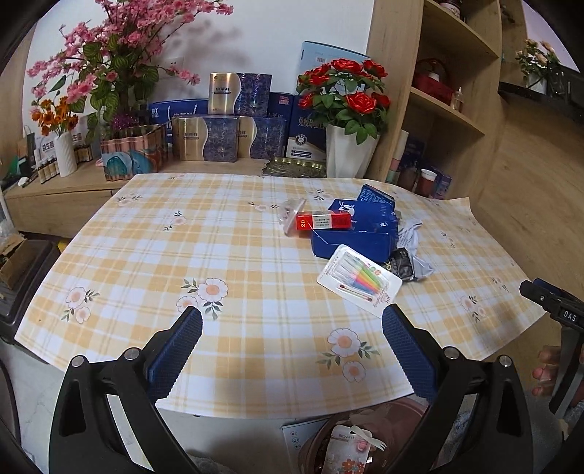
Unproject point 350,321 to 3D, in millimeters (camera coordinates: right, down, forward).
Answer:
(75, 99, 261)

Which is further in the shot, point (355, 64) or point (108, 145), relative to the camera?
point (108, 145)

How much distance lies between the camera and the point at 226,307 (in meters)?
0.252

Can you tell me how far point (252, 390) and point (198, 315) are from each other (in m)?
0.128

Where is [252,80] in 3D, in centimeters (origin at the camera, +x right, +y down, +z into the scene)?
(-12.9, -54.5, 60.5)

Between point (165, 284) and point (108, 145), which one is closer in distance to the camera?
point (165, 284)

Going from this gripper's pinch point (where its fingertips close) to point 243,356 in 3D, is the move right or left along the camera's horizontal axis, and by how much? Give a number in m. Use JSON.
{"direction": "left", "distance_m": 0.048}

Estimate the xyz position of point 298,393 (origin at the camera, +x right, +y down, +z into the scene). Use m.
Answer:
(0.007, 0.146, 0.182)

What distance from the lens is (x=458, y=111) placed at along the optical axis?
56.5cm

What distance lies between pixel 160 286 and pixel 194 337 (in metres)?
0.200

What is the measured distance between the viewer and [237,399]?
0.552ft

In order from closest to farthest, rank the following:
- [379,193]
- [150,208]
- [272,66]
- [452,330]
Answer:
[452,330], [150,208], [379,193], [272,66]

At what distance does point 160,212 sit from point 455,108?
1019mm

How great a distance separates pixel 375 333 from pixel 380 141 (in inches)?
24.45

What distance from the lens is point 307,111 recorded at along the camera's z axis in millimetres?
750

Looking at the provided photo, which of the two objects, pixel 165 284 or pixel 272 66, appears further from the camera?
pixel 272 66

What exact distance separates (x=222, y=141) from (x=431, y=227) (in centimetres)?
71.0

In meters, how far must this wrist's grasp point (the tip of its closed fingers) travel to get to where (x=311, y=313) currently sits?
0.147

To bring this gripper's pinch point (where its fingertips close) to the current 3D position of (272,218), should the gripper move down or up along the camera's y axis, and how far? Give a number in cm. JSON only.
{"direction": "up", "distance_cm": 7.9}

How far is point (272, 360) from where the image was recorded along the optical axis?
0.208m

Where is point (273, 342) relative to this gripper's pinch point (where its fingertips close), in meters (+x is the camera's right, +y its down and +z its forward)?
(-0.018, 0.074, 0.095)

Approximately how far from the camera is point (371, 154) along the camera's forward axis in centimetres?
65.0

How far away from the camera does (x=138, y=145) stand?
1.690 ft

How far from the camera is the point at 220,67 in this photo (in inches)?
26.90

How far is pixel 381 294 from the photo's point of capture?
0.291m

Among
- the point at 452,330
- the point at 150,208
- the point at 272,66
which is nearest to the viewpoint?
the point at 452,330

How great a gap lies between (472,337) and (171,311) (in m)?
0.436
